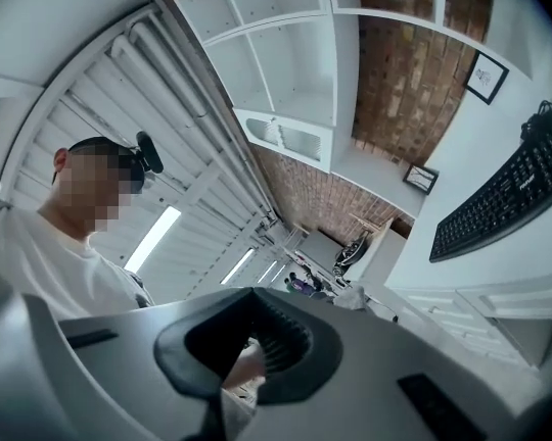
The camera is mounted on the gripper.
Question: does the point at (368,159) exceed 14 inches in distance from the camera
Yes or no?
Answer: Yes

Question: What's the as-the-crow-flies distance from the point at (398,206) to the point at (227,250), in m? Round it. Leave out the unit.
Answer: 3.64

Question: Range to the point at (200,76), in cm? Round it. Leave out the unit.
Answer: 95

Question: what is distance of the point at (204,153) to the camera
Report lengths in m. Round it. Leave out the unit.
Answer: 1.86

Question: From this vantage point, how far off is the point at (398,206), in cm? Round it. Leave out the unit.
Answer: 67

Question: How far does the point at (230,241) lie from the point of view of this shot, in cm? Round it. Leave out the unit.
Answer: 364

